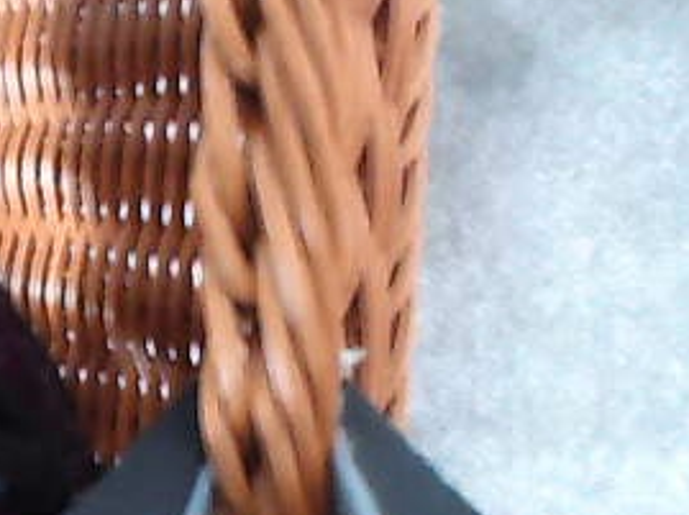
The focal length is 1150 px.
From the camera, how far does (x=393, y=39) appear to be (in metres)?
0.15

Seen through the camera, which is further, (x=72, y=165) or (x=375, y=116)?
(x=72, y=165)

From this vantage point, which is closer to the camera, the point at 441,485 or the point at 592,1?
the point at 441,485

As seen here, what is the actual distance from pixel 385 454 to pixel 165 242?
0.10 m

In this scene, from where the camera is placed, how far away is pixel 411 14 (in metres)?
0.15

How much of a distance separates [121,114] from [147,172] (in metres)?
0.01

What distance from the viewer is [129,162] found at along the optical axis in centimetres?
21.2

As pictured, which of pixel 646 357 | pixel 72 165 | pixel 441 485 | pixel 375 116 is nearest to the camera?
pixel 441 485

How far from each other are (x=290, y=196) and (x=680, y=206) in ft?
0.63

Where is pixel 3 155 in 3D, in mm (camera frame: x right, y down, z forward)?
(-69, -21, 231)

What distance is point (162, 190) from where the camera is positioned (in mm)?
208

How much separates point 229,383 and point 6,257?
0.13 metres

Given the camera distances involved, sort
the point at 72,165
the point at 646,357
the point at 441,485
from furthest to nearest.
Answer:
the point at 646,357 → the point at 72,165 → the point at 441,485

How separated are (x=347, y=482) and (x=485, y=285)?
0.649 feet

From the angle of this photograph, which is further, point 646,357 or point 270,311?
point 646,357

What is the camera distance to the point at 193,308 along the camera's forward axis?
202mm

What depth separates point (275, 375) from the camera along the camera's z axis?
106 millimetres

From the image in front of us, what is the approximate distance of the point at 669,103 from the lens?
0.28 m

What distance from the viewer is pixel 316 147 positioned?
0.11m

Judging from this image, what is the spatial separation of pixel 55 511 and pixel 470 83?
0.17 m

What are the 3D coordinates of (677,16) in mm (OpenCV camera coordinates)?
(81, -59, 282)

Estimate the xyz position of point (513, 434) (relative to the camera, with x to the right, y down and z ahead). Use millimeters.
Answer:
(42, 44, 296)

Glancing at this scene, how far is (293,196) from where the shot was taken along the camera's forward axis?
0.10m
